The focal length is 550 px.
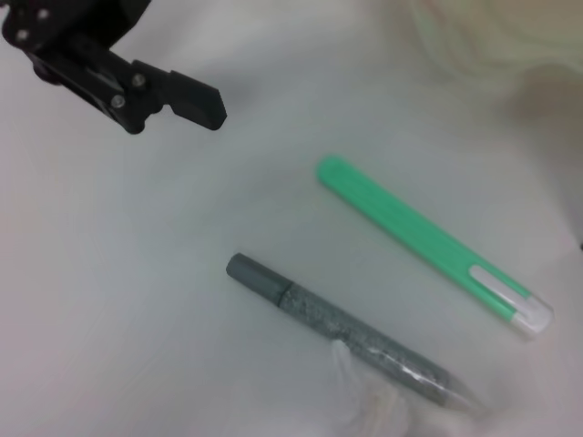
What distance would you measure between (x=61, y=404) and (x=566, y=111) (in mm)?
281

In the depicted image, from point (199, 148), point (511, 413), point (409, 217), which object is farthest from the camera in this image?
point (199, 148)

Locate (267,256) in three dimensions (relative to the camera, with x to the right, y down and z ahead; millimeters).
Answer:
(-15, 18, 274)

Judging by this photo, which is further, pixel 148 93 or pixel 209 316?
pixel 209 316

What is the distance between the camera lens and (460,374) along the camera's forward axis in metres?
0.23

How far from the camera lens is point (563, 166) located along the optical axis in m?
0.26

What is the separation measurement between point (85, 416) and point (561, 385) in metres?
0.21

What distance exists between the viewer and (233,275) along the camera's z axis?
26.5 centimetres

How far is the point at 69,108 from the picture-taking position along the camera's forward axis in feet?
1.11

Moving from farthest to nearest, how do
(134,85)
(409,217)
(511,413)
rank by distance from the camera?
(409,217)
(511,413)
(134,85)

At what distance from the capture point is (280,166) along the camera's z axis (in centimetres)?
29.2

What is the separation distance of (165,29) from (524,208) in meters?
0.24

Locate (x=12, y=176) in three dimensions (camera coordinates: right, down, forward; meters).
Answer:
(-0.169, -0.026, 0.330)

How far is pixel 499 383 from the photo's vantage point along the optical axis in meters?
0.23

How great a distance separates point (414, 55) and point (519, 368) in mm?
168

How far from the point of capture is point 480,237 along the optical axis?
0.26 metres

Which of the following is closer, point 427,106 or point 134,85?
point 134,85

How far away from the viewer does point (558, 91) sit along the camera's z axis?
0.27 meters

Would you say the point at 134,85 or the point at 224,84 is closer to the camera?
the point at 134,85

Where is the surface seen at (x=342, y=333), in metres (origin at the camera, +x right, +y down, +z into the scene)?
(0.019, 0.050, 0.240)

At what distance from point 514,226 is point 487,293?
0.123 ft

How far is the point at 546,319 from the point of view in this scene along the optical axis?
0.23 meters

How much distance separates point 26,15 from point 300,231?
14.8cm
